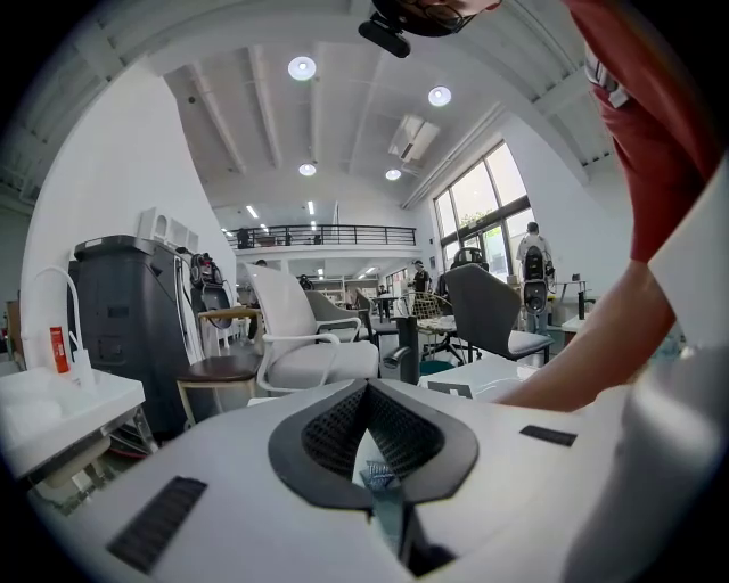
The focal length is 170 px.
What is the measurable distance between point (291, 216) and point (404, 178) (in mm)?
4429

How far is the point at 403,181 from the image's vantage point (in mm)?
5825

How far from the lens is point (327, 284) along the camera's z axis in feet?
21.237

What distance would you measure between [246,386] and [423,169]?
669.9 cm

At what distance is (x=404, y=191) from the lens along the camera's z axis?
6.154m

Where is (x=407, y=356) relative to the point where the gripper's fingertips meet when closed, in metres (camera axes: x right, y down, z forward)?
(0.082, 0.073, 0.214)

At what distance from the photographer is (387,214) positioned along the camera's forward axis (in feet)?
20.176

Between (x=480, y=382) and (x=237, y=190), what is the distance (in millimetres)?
7429

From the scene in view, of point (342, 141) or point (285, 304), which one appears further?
point (342, 141)

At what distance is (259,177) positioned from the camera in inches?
189.52

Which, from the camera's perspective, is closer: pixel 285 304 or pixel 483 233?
pixel 285 304

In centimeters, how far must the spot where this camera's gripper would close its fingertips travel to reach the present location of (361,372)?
53.0

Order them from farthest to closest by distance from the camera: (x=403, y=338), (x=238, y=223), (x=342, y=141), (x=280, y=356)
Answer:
(x=238, y=223), (x=342, y=141), (x=280, y=356), (x=403, y=338)

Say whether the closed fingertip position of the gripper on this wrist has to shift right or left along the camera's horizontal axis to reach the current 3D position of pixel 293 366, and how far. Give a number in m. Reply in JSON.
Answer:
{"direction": "left", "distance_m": 0.275}

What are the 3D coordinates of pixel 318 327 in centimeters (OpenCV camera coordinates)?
(-27.2, 21.3, 105.0)

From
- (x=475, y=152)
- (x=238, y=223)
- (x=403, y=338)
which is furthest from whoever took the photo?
(x=238, y=223)

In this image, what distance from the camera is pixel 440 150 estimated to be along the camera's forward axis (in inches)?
155.80

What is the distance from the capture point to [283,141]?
4115 millimetres

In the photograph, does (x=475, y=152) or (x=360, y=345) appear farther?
(x=475, y=152)

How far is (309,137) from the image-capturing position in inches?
163.19

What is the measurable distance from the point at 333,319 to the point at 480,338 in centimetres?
83.8

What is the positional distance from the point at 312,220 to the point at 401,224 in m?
3.332

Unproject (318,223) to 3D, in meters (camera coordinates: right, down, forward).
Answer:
(-1.572, -2.530, 5.884)

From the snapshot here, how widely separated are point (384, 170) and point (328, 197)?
7.525 ft

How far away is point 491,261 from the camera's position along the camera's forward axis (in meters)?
3.875

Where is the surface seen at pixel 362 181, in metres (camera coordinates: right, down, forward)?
(0.034, -4.136, 5.704)

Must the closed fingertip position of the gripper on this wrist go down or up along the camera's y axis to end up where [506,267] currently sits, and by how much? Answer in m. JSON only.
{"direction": "up", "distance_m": 0.703}
